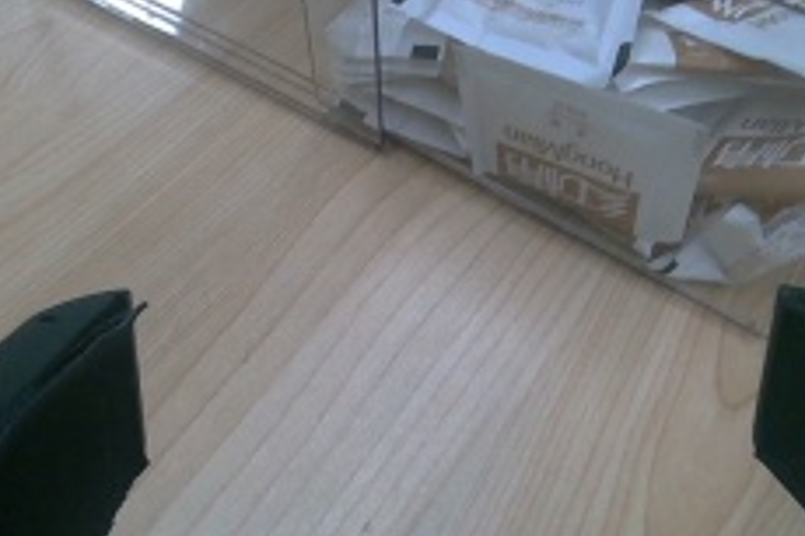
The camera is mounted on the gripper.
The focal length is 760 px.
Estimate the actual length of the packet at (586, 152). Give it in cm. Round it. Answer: approximately 6cm
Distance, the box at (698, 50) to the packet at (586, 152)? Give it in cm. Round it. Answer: approximately 4cm
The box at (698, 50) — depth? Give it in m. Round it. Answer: approximately 0.19m
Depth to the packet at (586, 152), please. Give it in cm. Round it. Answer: approximately 20cm
